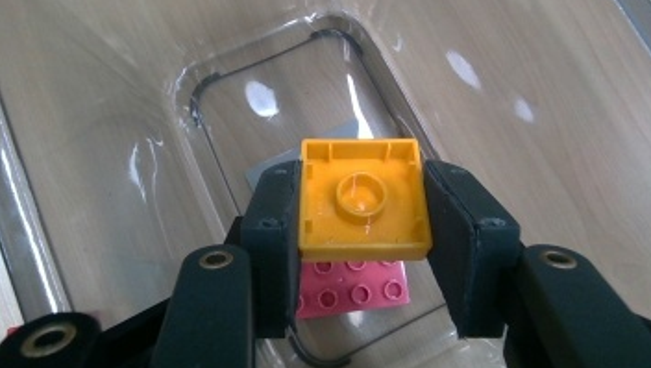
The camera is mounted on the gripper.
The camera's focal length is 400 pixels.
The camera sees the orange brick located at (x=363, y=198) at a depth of 10.6 cm.
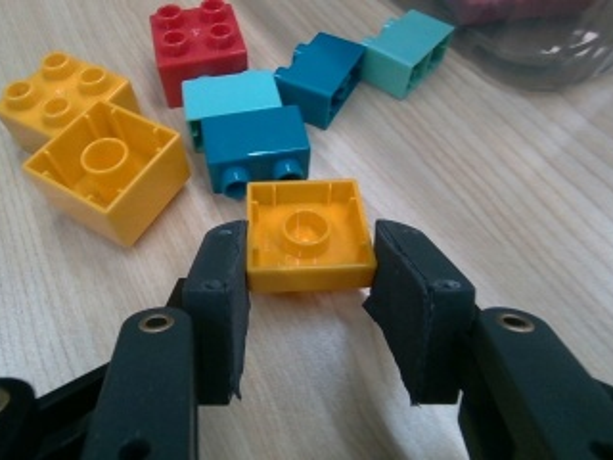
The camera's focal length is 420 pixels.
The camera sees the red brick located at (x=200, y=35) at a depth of 14.6 cm.
